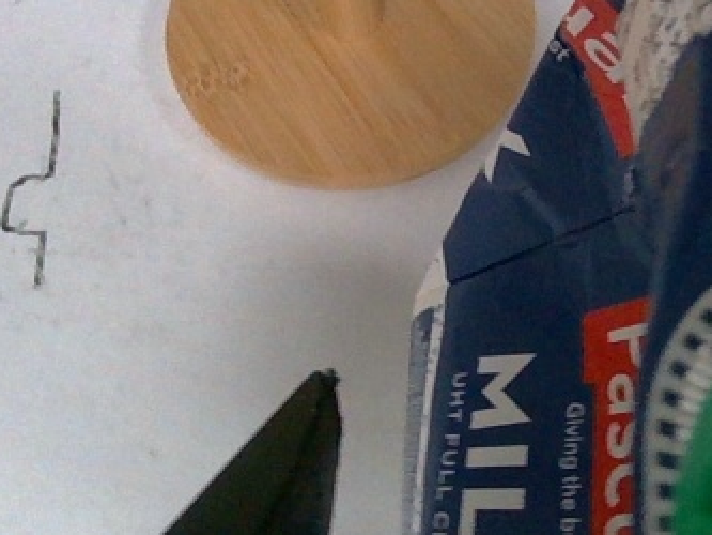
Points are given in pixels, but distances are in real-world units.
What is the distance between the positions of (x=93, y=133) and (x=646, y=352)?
26.9 centimetres

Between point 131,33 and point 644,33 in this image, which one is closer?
point 644,33

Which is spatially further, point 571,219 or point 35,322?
point 35,322

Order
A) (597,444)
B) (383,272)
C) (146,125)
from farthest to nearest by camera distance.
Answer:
(146,125)
(383,272)
(597,444)

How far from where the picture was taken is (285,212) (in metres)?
0.280

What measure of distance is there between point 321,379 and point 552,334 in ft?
0.124

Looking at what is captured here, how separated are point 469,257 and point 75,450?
0.162m

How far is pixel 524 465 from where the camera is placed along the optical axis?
0.124m

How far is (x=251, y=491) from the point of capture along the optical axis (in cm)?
8.1

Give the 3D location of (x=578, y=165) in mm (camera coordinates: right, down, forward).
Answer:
(31, -14, 115)

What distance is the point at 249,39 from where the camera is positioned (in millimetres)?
291

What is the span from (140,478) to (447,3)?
0.180m

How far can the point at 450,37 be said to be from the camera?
0.283 meters

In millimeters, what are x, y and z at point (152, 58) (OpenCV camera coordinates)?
(-72, -75, 310)

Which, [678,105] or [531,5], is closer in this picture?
[678,105]

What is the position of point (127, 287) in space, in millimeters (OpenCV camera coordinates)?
(-70, 6, 276)

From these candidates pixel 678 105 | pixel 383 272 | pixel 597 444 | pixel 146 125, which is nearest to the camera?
pixel 678 105

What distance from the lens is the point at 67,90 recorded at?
1.011ft

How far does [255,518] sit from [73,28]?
0.281 meters

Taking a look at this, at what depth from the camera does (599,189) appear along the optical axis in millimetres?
114

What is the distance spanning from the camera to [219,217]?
28.2 cm

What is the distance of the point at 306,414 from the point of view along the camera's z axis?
0.300ft
